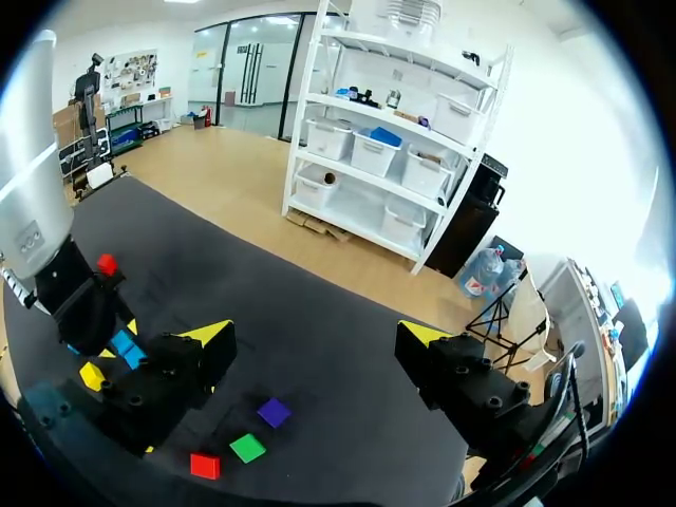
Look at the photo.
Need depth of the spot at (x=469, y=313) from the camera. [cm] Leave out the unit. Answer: 134.9
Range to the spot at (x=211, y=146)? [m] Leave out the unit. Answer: 2.571
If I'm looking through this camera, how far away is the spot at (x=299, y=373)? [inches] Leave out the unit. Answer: 11.0
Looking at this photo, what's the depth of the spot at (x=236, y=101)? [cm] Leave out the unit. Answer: 292.3
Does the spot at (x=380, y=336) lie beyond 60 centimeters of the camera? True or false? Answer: False
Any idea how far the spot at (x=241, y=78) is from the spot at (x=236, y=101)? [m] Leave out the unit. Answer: 0.428
